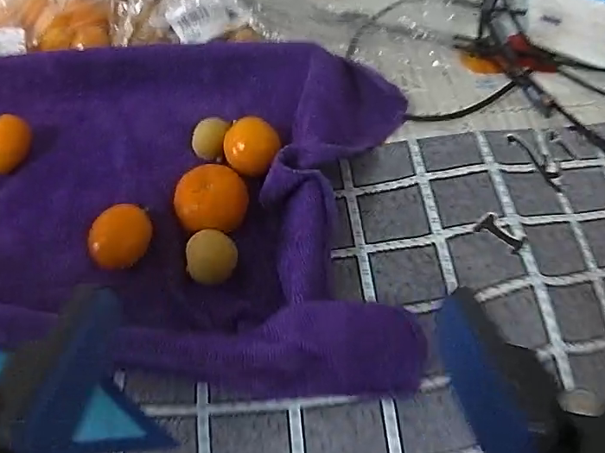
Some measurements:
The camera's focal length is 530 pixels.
Query: In terms of the image's left and right, which way does the orange at pixel (x=210, y=196) go to reach the purple towel at pixel (x=114, y=115)?
Options: left | right
Result: left
Query: Horizontal position check: is the small tan fruit at pixel (x=210, y=254) right or left of the purple towel at pixel (x=114, y=115) in the image?
Options: right | left
Result: right
Query: Image-space vertical direction needed to move the orange at pixel (x=210, y=196) onto the purple towel at pixel (x=114, y=115): up or down?
Options: down | up
Result: up
